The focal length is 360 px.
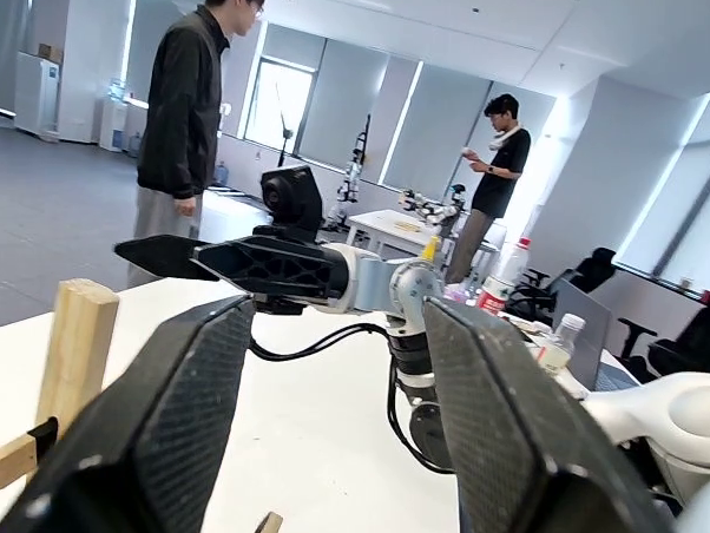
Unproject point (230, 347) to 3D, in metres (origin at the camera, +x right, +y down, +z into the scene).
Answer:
(-0.029, 0.019, 0.080)

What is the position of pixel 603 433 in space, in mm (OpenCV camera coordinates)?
(44, 29, 62)

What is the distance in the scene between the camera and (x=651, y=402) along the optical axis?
298 millimetres

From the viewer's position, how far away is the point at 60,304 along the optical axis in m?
0.190

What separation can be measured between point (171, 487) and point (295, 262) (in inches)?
6.74

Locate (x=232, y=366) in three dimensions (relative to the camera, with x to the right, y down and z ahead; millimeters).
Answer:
(-29, 24, 83)

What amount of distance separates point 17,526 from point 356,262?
0.764 ft

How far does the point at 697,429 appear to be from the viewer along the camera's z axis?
0.269 metres

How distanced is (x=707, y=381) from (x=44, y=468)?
1.354 feet

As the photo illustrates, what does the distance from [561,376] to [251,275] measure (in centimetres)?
91.6

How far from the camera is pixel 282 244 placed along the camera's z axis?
0.223m

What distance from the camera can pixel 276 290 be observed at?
0.730 feet

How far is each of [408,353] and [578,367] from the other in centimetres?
77.5

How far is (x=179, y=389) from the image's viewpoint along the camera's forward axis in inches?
2.43

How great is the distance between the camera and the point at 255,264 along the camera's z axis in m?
0.206

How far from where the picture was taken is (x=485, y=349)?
6.7 cm

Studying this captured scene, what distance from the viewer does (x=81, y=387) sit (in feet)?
0.636

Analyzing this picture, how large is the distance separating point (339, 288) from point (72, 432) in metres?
0.208
